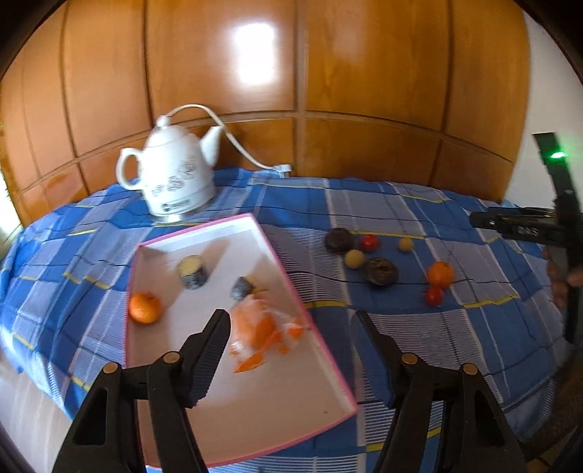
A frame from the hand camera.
Is the distance from the camera to pixel (335,291) greater than the distance to pixel (287,316)? Answer yes or no. Answer: yes
Which is farther out, pixel (236,298) or pixel (286,433)? Answer: pixel (236,298)
I'd like the distance from the camera to pixel (165,215). Report lengths in cm. Answer: 37.8 centimeters
Which is farther from the spot the photo was taken from, pixel (261,281) or pixel (219,243)? Answer: pixel (219,243)
What is the Euclidean distance between pixel (165,215) and pixel (261,281)? Report lengths in cm. Answer: 25.1 centimeters
